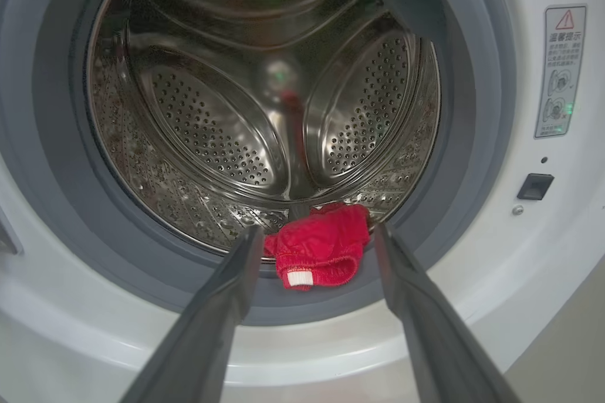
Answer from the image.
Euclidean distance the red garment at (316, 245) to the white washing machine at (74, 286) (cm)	22.7
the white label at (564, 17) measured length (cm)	8.4
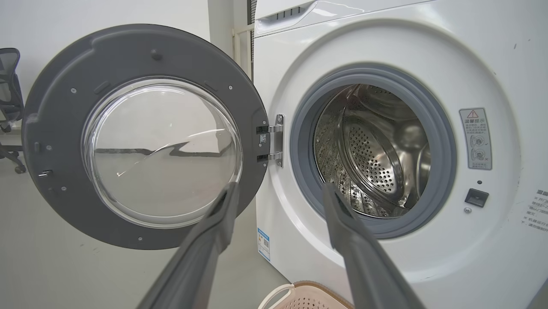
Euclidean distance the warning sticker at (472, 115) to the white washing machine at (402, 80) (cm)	10.8
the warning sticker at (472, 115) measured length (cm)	8.5
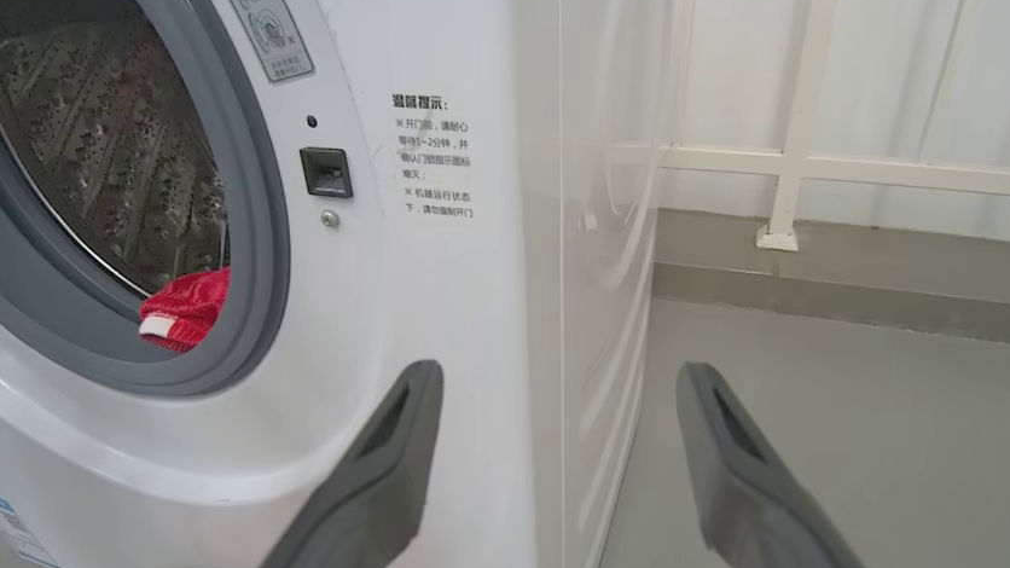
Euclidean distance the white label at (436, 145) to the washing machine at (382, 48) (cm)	3.9
